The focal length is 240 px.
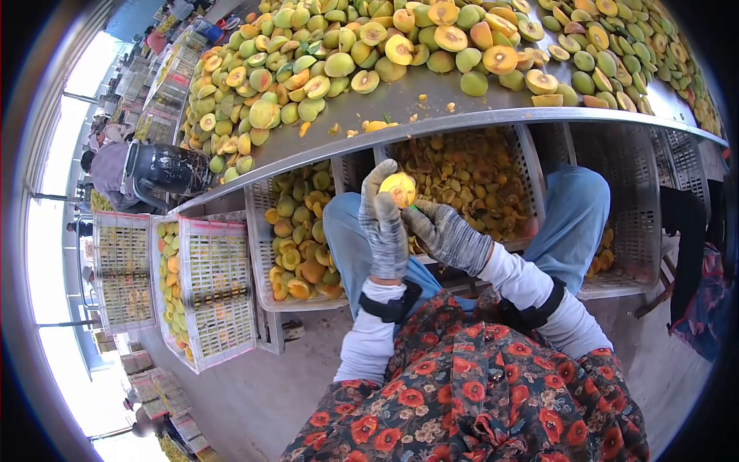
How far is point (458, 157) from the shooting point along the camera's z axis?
534 millimetres

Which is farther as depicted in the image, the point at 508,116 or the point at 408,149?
the point at 408,149

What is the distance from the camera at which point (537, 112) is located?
0.261m

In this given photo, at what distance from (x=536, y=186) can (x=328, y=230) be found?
439 millimetres

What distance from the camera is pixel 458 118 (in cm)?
30.2

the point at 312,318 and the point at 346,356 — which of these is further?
the point at 312,318

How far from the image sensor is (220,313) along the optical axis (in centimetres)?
63.8

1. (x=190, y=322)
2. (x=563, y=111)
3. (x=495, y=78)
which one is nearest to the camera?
(x=563, y=111)

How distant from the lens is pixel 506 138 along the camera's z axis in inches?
20.30

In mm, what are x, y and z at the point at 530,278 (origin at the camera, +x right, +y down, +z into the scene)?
(183, 60, 227)

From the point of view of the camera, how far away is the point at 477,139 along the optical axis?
1.746 ft

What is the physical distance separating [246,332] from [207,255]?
33.4 cm

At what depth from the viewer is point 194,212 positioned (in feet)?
3.917

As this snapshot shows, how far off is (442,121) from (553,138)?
449mm

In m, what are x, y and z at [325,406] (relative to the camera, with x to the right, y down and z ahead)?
(-0.054, 0.205, 0.208)

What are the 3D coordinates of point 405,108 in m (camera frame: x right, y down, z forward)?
(0.058, -0.212, 0.386)

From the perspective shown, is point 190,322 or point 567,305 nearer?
point 567,305

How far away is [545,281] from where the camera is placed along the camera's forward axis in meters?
0.225

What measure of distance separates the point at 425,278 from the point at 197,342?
709mm

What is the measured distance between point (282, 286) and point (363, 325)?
42.0cm

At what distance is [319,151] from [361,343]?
0.305 m

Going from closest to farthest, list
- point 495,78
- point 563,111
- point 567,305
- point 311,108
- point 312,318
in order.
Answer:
point 567,305
point 563,111
point 495,78
point 311,108
point 312,318

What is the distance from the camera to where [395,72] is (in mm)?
384
